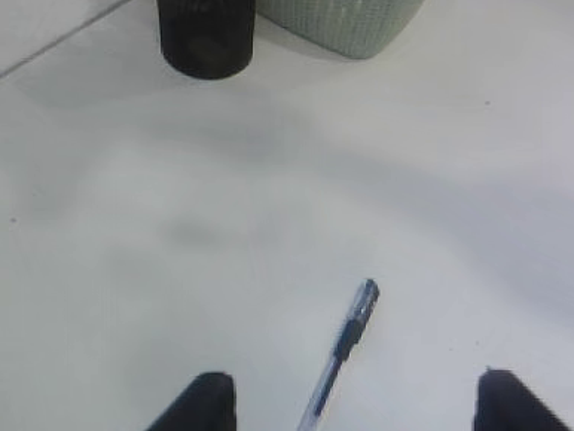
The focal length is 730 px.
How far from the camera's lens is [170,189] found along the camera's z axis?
568 millimetres

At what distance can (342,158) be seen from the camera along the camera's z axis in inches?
23.70

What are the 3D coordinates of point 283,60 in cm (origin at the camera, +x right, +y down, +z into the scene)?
(-0.3, -13.9, 66.1)

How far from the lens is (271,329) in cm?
50.7

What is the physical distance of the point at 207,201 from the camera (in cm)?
56.5

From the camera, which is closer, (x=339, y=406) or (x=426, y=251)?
(x=339, y=406)

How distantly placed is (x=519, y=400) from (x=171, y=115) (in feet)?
1.756

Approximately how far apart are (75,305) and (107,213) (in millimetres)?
77

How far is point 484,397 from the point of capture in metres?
0.108

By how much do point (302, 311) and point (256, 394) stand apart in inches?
2.73

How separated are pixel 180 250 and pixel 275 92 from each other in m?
0.178

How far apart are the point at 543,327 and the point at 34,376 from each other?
1.160 ft

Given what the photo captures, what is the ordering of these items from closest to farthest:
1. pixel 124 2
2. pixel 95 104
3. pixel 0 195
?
pixel 0 195
pixel 95 104
pixel 124 2

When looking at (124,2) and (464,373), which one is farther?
(124,2)

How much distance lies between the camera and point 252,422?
1.539ft

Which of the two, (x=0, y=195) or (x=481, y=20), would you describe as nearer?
(x=0, y=195)

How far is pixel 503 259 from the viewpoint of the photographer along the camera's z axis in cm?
56.1

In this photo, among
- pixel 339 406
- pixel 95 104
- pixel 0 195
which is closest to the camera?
pixel 339 406

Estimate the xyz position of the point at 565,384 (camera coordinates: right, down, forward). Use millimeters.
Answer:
(198, 120, 506)

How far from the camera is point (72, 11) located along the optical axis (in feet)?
2.191

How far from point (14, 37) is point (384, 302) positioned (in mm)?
384

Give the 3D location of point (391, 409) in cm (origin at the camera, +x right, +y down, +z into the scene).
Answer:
(7.0, 13.0, 48.3)

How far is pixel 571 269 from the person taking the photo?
0.563 m
